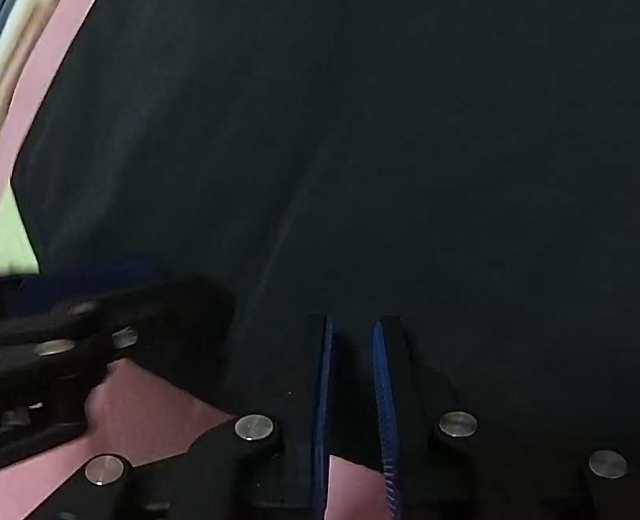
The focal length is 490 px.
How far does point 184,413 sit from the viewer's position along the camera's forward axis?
214 mm

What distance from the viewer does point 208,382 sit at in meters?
0.209

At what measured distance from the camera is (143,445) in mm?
225

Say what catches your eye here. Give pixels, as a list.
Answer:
- garment [525,112]

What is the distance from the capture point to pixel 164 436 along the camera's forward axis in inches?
8.58
